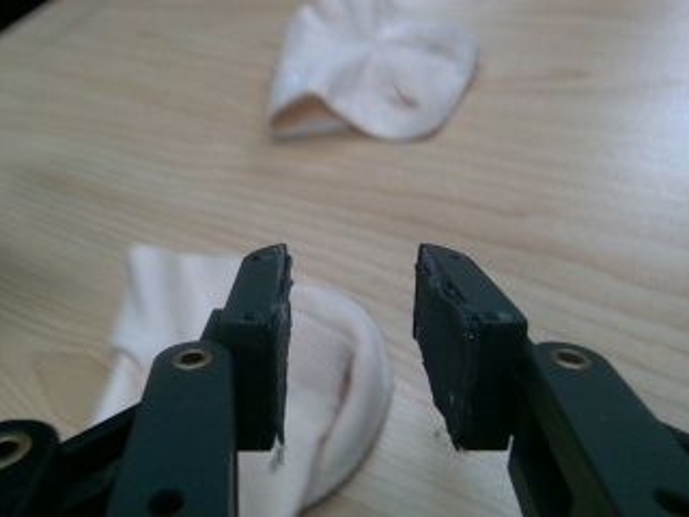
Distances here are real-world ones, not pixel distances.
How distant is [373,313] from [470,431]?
0.09 m

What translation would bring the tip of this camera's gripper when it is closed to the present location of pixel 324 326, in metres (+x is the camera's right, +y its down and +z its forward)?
(-0.009, 0.015, 0.050)

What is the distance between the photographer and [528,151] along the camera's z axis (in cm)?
19.8

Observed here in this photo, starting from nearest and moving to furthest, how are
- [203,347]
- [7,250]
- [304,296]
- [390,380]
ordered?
1. [203,347]
2. [390,380]
3. [304,296]
4. [7,250]

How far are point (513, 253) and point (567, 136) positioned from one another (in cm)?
6.6

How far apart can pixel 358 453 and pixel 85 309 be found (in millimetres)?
128

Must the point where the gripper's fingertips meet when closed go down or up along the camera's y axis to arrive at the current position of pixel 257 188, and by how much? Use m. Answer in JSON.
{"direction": "up", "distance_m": 0.041}

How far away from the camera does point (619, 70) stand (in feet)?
0.72

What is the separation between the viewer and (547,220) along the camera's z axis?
17.5cm

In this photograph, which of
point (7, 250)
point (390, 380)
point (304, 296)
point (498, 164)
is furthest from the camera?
point (7, 250)

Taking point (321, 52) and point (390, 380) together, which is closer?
point (390, 380)

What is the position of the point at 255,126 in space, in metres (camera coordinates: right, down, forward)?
(-0.048, -0.070, 0.245)

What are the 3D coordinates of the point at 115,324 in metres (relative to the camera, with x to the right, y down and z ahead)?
(-0.090, 0.026, 0.177)

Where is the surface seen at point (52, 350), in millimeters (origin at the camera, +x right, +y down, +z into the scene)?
(-115, 36, 176)

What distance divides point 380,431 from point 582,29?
0.23m

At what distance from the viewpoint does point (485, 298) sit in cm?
8.1

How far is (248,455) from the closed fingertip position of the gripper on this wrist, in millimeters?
63

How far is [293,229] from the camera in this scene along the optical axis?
7.64 inches

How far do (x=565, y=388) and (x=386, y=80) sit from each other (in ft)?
0.61

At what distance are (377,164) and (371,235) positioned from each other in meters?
0.04

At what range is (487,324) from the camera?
0.241 feet

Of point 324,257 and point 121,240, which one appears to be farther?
point 121,240

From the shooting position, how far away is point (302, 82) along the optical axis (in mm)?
217

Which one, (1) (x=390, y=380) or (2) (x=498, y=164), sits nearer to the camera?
(1) (x=390, y=380)

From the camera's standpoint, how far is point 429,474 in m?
0.13

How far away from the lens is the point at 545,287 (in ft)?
0.52

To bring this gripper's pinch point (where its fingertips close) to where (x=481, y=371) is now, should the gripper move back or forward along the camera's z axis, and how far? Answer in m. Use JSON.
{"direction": "back", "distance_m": 0.037}
